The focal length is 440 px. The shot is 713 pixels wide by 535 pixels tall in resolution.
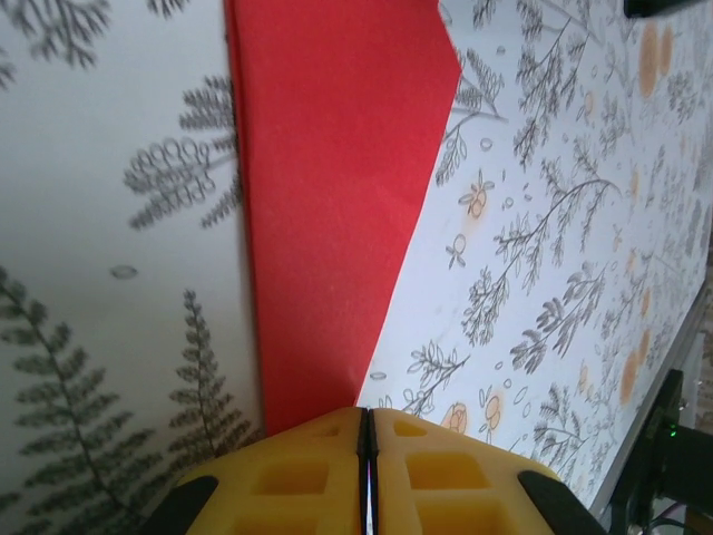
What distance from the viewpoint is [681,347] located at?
0.47 m

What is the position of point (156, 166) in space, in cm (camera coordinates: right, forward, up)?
(-2.9, 6.2, 1.5)

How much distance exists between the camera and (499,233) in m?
0.14

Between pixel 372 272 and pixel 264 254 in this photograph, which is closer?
pixel 264 254

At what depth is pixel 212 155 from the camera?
0.07 m

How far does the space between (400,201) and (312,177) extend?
0.087 feet

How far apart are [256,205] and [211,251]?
0.036 ft

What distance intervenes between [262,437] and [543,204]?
0.422ft

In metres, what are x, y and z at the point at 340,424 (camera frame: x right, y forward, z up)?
(-0.004, 0.081, -0.029)

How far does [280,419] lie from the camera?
82 mm

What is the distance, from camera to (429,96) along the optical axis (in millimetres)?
103

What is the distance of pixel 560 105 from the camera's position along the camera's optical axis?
0.16 m

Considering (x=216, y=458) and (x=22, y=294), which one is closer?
(x=22, y=294)

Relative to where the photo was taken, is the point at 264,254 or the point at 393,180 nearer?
the point at 264,254

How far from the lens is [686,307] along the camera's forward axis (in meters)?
0.46

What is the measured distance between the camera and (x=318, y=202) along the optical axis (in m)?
0.08

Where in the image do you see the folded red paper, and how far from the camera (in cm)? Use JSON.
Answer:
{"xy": [334, 201], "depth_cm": 8.5}

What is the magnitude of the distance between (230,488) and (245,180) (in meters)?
0.05
